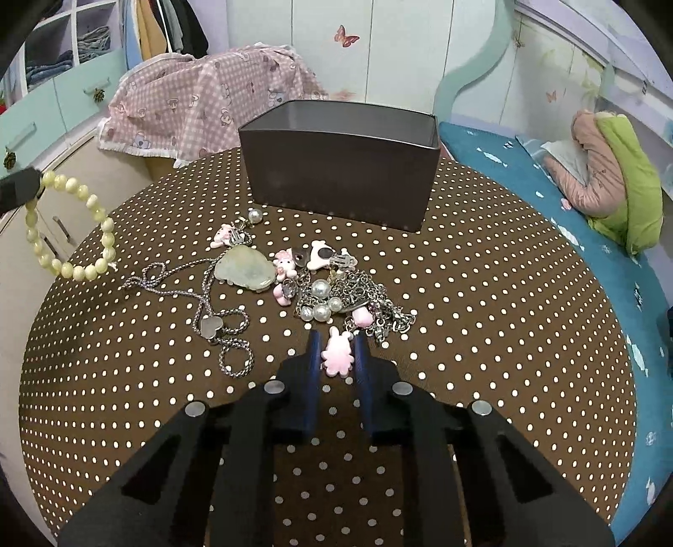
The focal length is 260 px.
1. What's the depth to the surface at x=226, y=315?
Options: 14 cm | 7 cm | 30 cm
14 cm
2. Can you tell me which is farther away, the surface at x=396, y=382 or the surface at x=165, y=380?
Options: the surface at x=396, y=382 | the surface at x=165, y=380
the surface at x=165, y=380
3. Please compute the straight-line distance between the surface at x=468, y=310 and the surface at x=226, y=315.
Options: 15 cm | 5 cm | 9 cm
15 cm
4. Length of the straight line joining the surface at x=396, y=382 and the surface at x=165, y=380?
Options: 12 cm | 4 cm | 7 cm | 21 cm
12 cm
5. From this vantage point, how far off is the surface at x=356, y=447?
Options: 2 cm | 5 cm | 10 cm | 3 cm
10 cm
